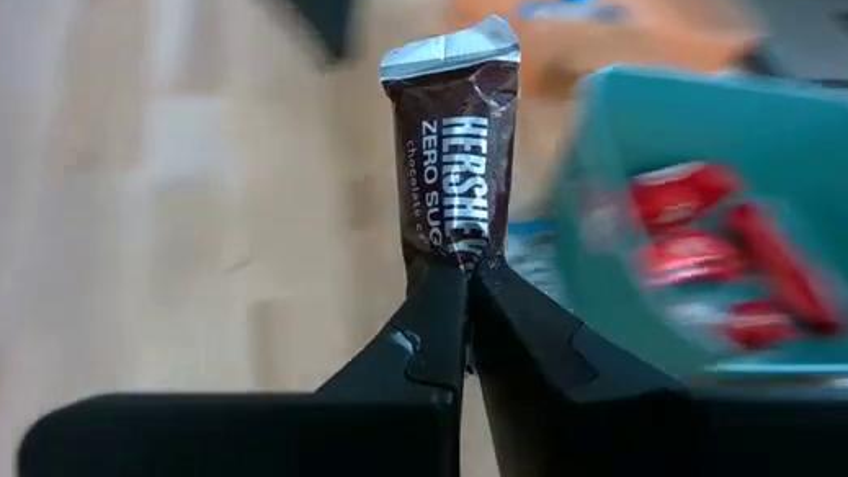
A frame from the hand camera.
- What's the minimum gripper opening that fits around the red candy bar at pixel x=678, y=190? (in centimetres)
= 3.3
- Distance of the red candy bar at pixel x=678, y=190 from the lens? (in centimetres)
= 30.0
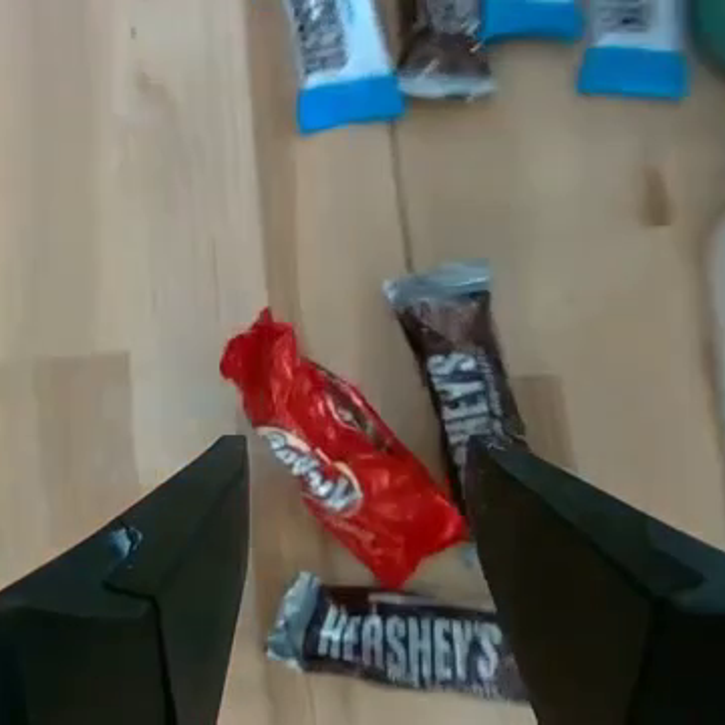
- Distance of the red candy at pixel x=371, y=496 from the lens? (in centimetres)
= 17.7
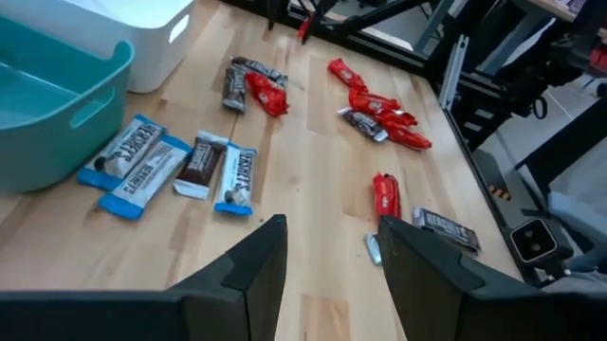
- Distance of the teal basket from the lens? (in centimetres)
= 29.4
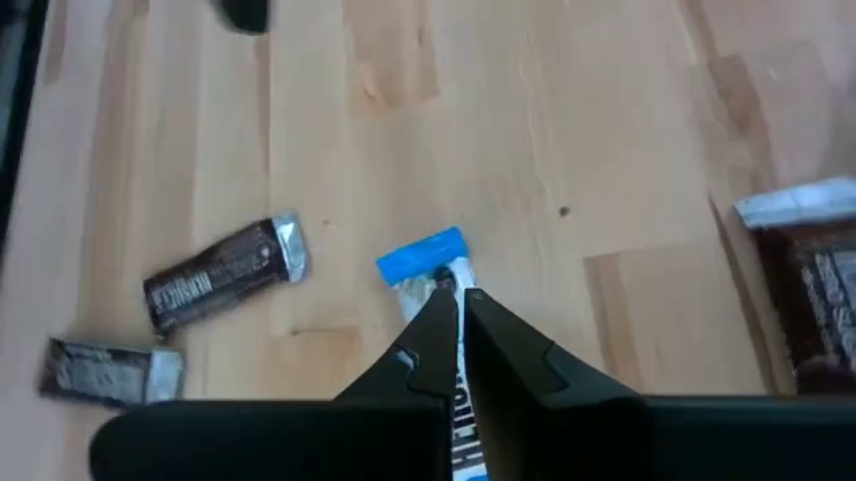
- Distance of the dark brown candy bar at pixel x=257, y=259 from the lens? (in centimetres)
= 18.7
